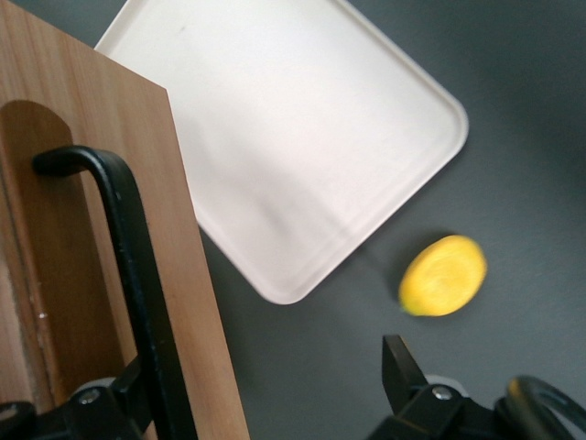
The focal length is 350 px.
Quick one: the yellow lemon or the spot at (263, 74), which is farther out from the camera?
spot at (263, 74)
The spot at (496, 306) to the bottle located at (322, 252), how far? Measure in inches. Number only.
No bottle in this image
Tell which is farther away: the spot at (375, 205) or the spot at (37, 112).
spot at (375, 205)
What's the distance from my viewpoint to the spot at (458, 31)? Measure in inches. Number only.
12.4
